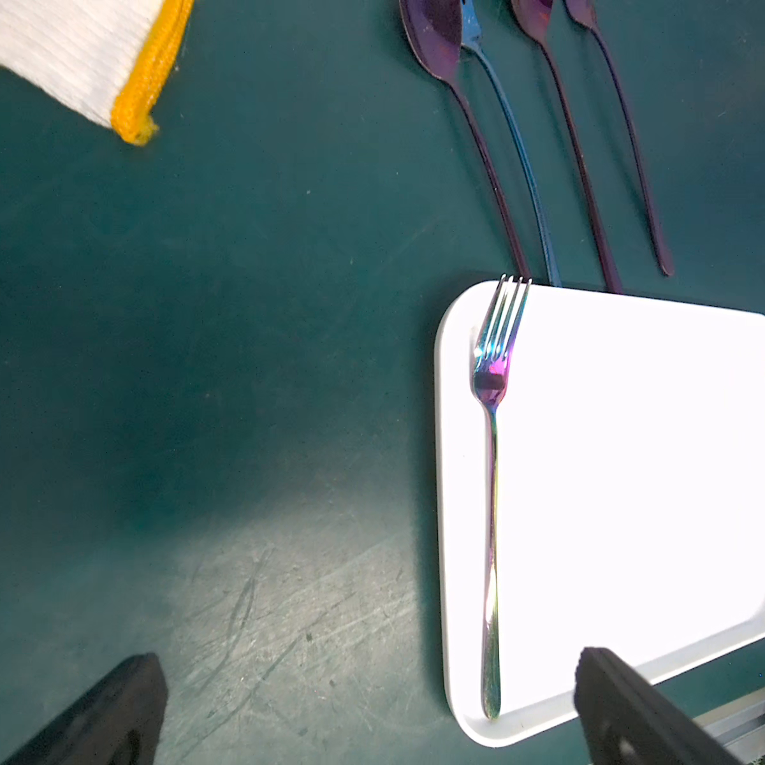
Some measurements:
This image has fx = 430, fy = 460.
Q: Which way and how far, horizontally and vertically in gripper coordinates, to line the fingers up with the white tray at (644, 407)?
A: Right: 174 millimeters / down: 41 millimeters.
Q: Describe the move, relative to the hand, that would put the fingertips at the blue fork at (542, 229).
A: Right: 94 millimeters / up: 59 millimeters / forward: 190 millimeters.
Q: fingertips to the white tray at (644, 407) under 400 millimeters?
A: Yes.
